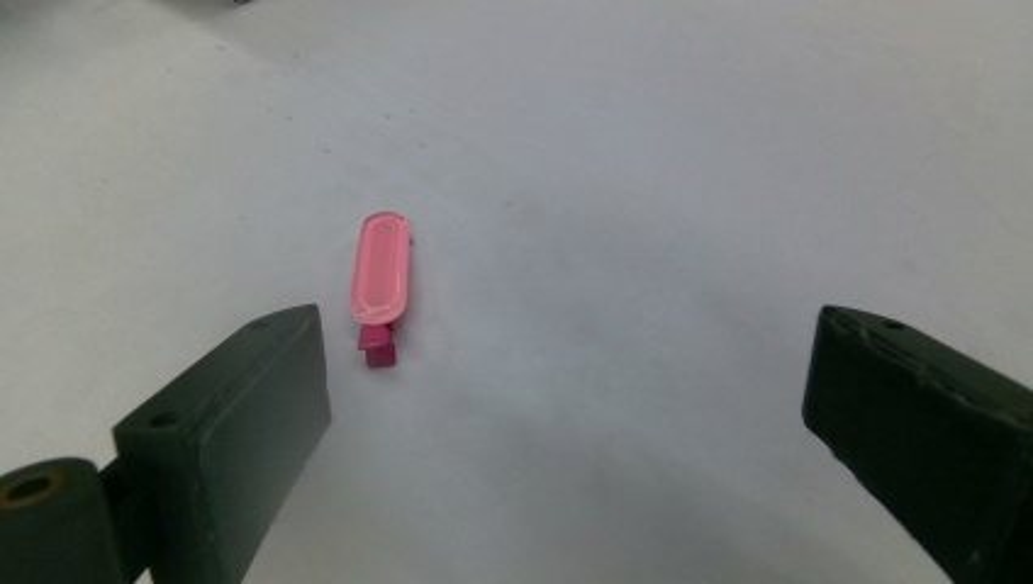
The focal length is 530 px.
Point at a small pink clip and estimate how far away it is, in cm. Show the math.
Location: (378, 281)
Edges: (352, 288), (408, 290)
Size in the image = √((408 - 352)² + (290 - 288)²) = 56 px
True size ≈ 1.6 cm
Distance from the camera = focal length · true size / size in the image = 530 · 1.6 / 56 = 15.1 cm
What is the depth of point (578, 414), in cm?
13.9
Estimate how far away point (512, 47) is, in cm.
23.0
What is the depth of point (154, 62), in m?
0.221
